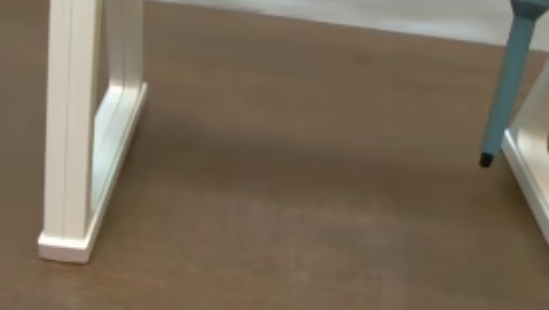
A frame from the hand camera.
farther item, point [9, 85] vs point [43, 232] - Point [9, 85].
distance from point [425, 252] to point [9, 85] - 301mm.
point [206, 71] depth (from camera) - 509mm.
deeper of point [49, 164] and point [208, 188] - Point [208, 188].
